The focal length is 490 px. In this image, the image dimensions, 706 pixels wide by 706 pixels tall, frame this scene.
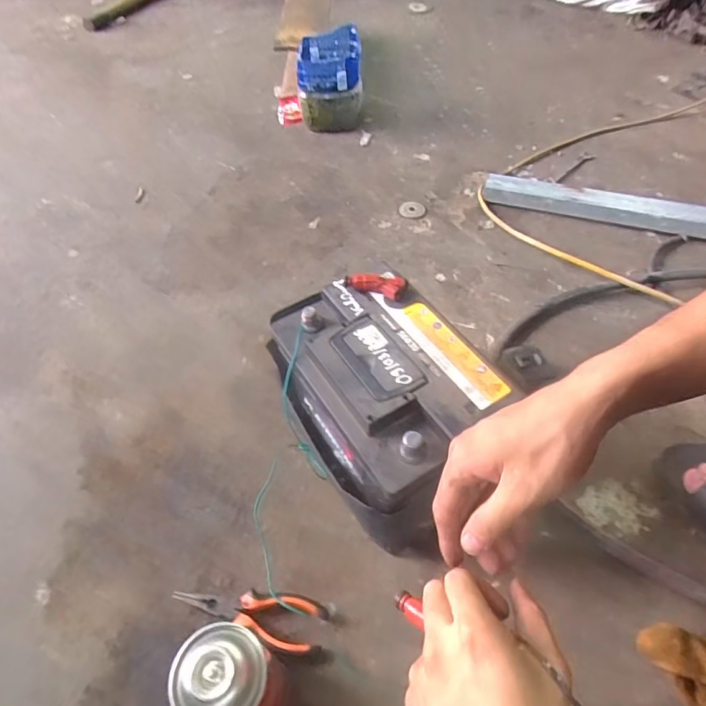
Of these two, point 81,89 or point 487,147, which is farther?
point 81,89

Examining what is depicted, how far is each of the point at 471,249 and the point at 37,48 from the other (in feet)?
5.122

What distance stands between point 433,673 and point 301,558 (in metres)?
0.296

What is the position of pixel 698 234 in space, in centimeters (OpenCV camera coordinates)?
(59.8, -20.6, 84.8)

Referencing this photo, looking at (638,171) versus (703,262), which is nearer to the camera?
(703,262)

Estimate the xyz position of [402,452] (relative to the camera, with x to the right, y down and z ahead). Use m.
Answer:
(0.045, 0.090, 0.446)

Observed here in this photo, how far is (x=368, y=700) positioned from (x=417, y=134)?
3.572ft

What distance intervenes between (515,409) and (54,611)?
0.523 meters

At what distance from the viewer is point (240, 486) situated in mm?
612

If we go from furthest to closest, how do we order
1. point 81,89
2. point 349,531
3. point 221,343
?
point 81,89, point 221,343, point 349,531

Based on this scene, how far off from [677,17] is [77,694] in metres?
2.087

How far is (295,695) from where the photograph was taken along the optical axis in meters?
0.478

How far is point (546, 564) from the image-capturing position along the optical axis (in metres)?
0.538

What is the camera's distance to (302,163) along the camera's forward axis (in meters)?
1.063

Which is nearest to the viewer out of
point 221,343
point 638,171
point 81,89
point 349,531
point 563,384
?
point 563,384

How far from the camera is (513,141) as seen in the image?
43.93 inches

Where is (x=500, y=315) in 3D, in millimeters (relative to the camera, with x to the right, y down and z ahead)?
(233, -59, 775)

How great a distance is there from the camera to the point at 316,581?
0.539 m

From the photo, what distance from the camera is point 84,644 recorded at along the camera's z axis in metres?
0.506

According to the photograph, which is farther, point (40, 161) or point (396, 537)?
point (40, 161)

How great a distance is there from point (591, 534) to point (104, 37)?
194.0 centimetres

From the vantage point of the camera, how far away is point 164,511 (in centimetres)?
59.3

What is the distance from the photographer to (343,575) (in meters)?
0.539
